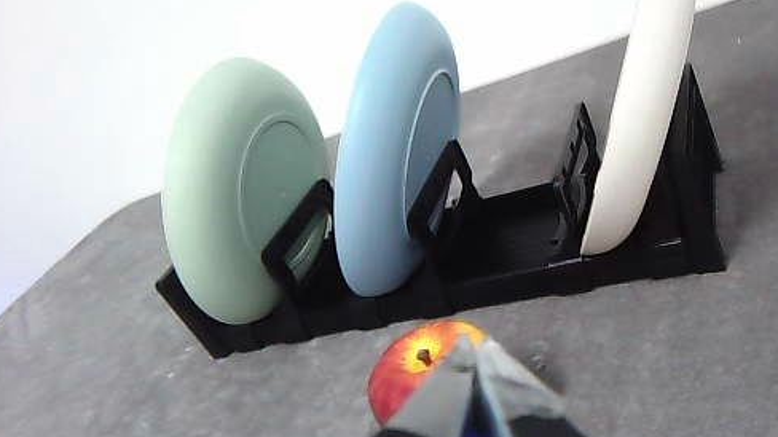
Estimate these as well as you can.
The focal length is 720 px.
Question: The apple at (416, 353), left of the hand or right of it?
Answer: Confirmed: left.

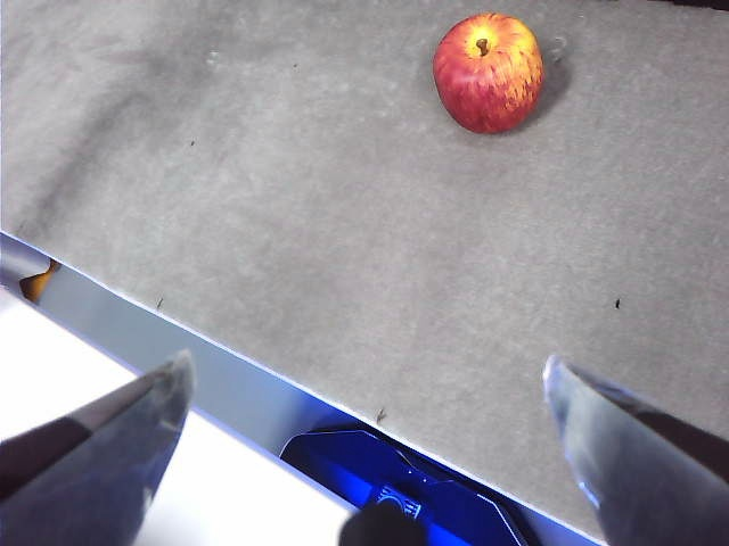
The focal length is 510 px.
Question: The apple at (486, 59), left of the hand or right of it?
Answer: Confirmed: right.

